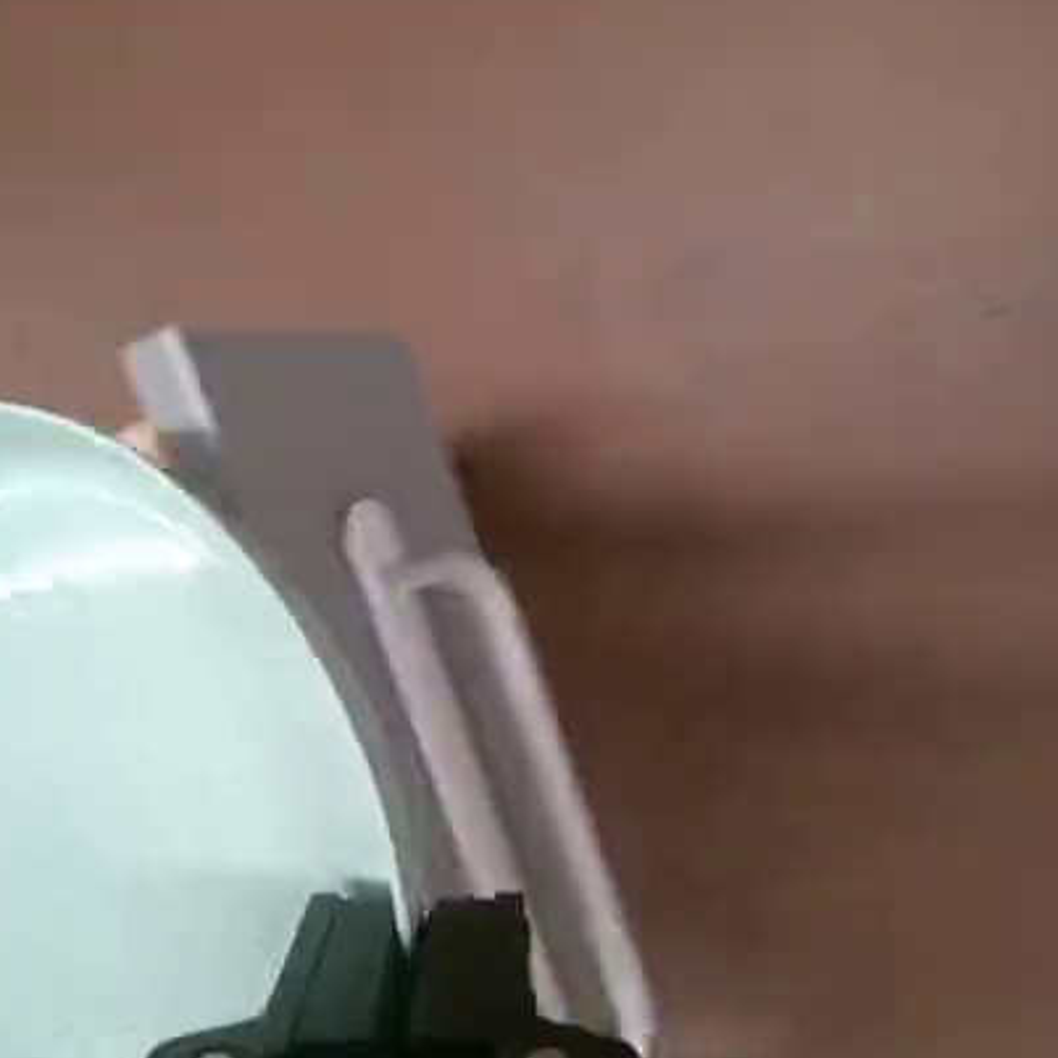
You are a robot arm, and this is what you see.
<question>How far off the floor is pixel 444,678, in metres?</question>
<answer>It's 0.254 m up.</answer>
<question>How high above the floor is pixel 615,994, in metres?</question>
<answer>It's 0.253 m up.</answer>
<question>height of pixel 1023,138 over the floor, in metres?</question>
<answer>Its height is 0.000 m.</answer>
